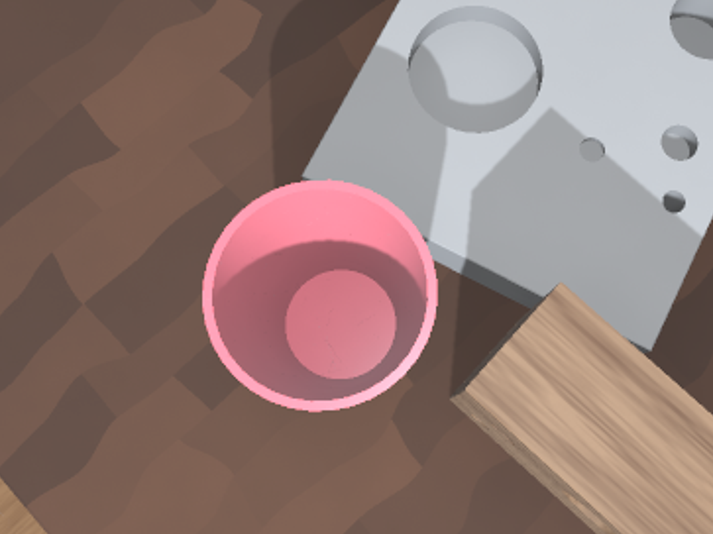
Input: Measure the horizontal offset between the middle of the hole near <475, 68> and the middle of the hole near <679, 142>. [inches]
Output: Approximately 3.4 inches
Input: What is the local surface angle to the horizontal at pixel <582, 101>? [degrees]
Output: Approximately 0 deg
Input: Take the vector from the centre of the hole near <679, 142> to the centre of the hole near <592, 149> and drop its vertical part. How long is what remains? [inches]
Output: Approximately 1.4 inches
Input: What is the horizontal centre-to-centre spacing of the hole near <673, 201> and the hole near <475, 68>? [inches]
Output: Approximately 3.7 inches
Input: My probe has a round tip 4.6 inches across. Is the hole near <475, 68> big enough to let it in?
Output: Nope
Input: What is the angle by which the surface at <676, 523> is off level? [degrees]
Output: Approximately 0 deg
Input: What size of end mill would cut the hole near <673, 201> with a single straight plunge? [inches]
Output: Approximately 0.4 inches
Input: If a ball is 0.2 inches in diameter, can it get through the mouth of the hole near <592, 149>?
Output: Yep
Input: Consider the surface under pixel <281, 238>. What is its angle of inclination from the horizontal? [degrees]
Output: Approximately 82 deg
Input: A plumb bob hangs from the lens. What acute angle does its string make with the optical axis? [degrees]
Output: Approximately 11 deg
